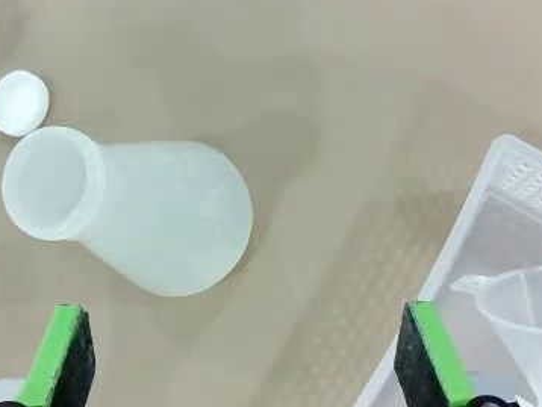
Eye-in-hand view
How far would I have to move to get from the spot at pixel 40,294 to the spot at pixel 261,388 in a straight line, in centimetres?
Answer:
Best guess: 18.1 centimetres.
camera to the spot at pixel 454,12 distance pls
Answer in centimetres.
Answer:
The spot at pixel 454,12 sits about 35.5 centimetres away.
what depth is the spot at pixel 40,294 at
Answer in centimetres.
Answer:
Close to 38.8 centimetres.
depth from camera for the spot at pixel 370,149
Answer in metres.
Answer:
0.356 metres.
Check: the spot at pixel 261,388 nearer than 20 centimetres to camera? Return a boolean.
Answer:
false
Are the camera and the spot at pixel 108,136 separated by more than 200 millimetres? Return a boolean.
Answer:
true
